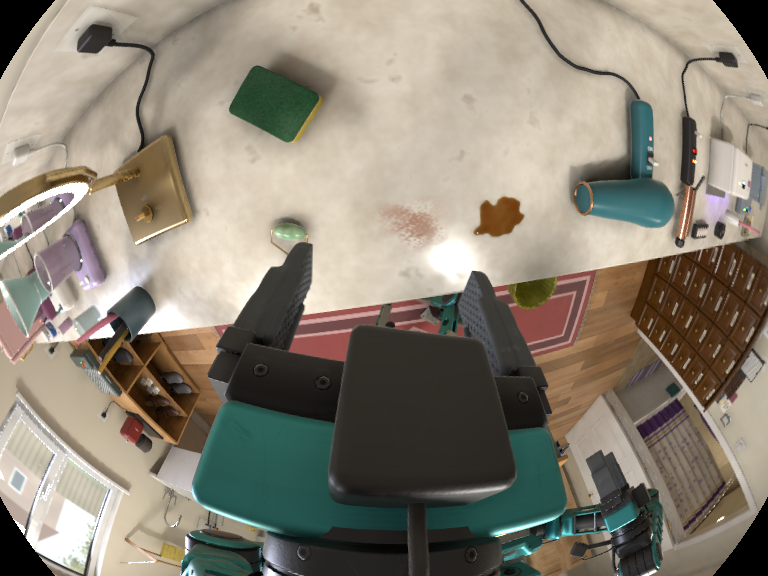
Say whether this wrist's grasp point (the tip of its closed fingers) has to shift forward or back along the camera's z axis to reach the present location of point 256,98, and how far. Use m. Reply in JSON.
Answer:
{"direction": "forward", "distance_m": 0.055}

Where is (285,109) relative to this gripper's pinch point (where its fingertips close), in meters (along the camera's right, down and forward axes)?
(-0.110, -0.185, 0.066)

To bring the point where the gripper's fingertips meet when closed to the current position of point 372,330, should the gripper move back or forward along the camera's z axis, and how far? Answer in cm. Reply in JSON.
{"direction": "back", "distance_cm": 10.3}

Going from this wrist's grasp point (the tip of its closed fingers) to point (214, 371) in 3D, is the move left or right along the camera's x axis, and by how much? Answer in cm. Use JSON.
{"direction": "left", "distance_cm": 5.9}

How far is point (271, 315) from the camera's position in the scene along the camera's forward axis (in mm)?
96

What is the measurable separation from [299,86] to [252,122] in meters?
0.07

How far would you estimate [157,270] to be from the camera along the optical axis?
347mm

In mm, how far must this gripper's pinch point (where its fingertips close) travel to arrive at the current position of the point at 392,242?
193

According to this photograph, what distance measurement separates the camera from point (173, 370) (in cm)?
156.8

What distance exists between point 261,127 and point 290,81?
0.199 ft

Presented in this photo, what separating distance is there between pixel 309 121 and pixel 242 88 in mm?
93

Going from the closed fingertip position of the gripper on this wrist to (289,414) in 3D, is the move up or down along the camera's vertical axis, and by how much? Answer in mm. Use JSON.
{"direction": "down", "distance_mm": 39}

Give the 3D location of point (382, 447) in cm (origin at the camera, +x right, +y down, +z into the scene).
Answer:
(0.0, 2.4, 3.5)

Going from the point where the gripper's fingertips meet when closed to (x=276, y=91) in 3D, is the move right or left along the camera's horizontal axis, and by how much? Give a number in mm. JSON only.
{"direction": "left", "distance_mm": 120}

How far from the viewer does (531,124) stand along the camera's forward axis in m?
0.26

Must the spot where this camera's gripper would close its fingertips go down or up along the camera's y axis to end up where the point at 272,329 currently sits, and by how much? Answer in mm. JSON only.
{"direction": "down", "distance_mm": 23}

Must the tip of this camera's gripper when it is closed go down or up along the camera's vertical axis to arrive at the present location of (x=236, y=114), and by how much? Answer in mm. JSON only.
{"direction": "up", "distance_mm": 189}

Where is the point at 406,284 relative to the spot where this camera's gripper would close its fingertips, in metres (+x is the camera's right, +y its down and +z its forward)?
(0.028, 0.002, 0.219)

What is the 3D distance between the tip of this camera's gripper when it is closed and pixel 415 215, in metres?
0.19

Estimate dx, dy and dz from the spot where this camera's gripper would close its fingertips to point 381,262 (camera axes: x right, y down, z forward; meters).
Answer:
(-0.007, -0.027, 0.201)
